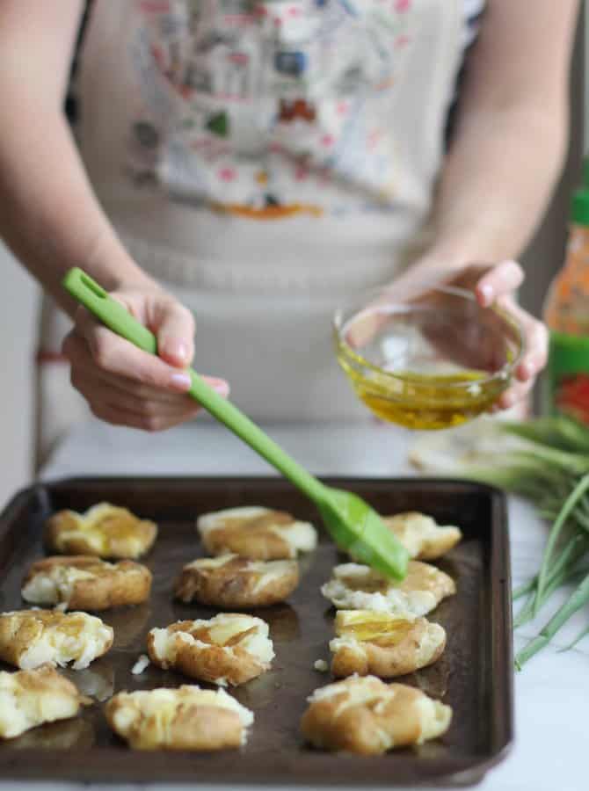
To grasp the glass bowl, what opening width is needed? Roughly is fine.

10 cm

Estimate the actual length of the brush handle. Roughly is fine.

16 cm

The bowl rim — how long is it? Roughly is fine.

10 cm

